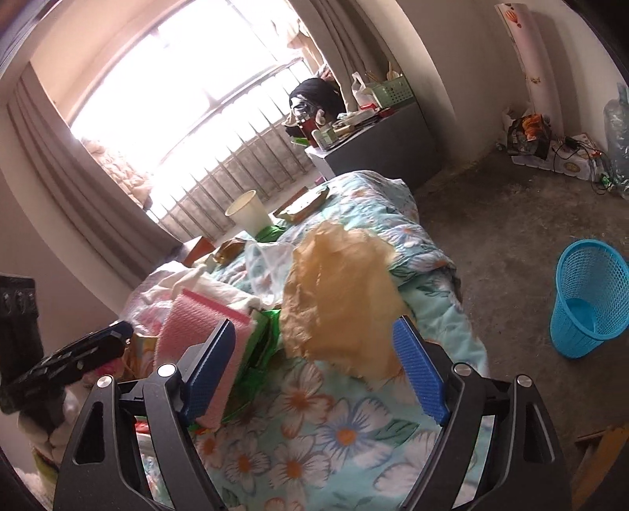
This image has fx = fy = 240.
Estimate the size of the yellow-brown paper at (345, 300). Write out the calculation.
True size ≈ 10.5 cm
Edges: (284, 287), (407, 313)
Size in pixels = √((407 − 284)² + (313 − 287)²) = 126 px
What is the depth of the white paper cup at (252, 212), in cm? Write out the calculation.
True size ≈ 6.3 cm
Edges: (236, 223), (263, 205)
Size in pixels = √((263 − 236)² + (223 − 205)²) = 32 px
Distance = focal length × true size / size in pixels = 240 × 6.3 / 32 = 47.2 cm
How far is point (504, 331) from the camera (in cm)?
49.5
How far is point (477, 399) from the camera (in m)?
0.054
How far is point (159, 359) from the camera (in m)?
0.173
